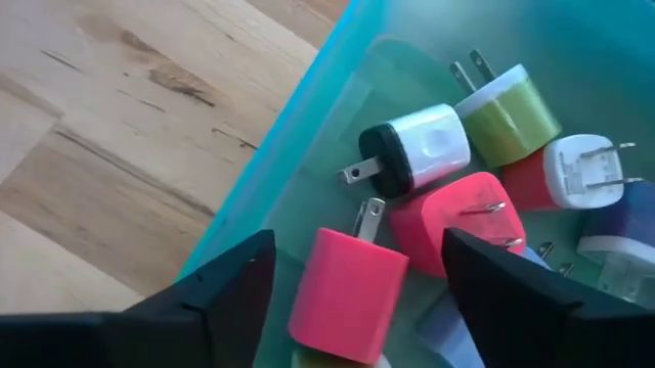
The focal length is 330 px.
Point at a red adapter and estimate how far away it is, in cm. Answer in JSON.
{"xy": [349, 290], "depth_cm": 11.0}
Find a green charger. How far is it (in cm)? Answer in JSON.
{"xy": [513, 126], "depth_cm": 14.1}
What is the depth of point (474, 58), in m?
0.173
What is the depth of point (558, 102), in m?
0.181
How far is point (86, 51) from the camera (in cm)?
14.6
